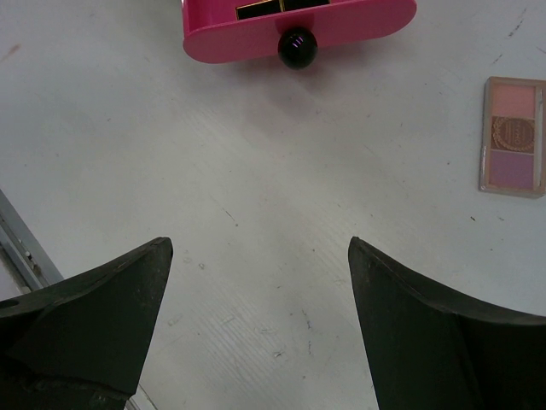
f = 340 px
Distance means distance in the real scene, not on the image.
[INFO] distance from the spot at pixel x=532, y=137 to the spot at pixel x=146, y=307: 323 millimetres.
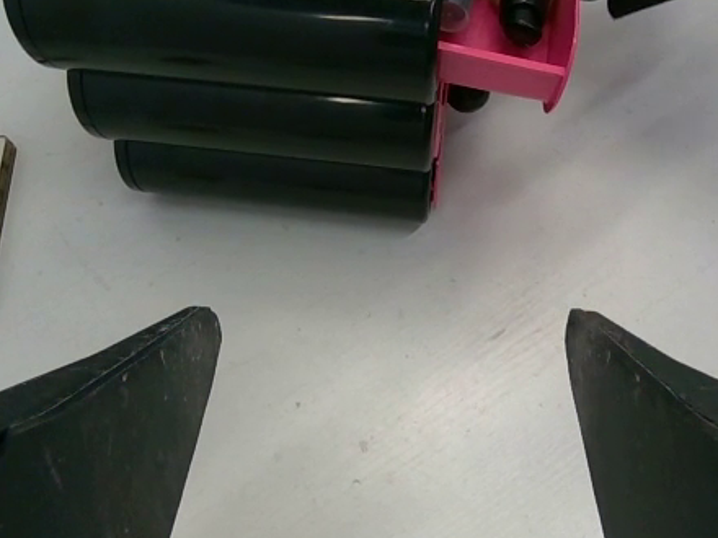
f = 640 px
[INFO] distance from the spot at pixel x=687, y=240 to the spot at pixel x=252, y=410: 293 millimetres.
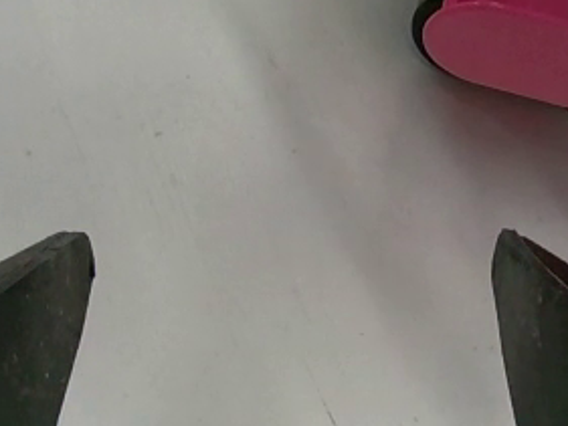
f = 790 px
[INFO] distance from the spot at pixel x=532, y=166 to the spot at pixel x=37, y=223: 255 millimetres.
